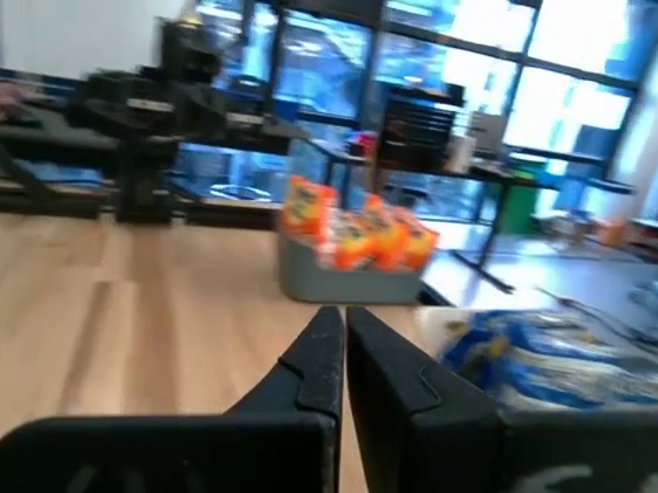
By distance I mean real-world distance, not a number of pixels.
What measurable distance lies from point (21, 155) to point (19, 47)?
100.68 inches

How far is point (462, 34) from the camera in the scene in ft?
13.244

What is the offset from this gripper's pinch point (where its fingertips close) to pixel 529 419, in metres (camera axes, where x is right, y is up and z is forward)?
(0.012, 0.004, -0.071)

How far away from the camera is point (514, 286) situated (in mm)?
3220

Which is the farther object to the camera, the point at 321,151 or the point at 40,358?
the point at 321,151

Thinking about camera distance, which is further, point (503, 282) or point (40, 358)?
point (503, 282)

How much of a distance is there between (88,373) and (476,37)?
450.2 cm

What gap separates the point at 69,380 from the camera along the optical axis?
0.336 metres

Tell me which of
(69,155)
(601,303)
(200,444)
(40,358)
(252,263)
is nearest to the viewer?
(200,444)

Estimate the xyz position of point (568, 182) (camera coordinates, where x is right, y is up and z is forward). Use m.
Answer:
(2.618, 0.701, 4.994)

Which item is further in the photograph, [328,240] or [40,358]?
[328,240]

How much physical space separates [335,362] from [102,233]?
64.3cm

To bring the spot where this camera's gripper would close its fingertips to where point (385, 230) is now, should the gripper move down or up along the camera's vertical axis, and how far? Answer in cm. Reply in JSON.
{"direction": "up", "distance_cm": 3.8}

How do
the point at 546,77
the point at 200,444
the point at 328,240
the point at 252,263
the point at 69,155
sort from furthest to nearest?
the point at 546,77 > the point at 69,155 > the point at 252,263 > the point at 328,240 > the point at 200,444

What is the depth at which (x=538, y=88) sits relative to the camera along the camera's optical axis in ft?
14.851

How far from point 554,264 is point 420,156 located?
2109 mm

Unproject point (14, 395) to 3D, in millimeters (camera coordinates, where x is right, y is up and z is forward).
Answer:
(-230, -109, 310)

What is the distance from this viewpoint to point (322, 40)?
361.5cm

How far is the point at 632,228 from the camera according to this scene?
4.907 meters

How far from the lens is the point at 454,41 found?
4.023 metres

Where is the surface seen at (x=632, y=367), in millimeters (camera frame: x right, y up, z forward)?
(210, -84, 317)

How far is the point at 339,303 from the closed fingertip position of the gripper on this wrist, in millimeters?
433

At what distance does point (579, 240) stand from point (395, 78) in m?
2.625

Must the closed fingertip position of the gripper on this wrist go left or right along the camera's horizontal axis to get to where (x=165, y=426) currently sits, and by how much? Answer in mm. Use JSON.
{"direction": "left", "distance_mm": 18}

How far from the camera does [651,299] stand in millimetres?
3416

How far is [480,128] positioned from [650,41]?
3.284 meters

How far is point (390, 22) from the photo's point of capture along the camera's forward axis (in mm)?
3763
